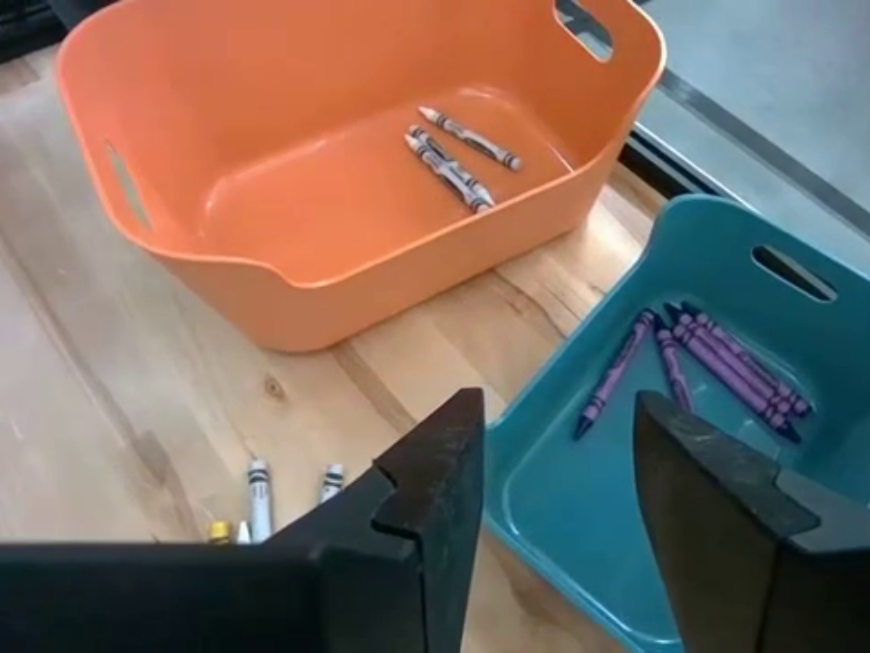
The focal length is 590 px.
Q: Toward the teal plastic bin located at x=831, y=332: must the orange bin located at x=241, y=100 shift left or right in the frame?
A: Right.
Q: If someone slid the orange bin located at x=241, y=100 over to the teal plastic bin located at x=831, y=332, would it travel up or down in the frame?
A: Down.
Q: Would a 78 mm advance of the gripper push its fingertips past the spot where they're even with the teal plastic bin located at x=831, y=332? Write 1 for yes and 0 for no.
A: 0
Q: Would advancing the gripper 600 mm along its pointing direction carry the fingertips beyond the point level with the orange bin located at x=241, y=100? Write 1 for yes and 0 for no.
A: 1
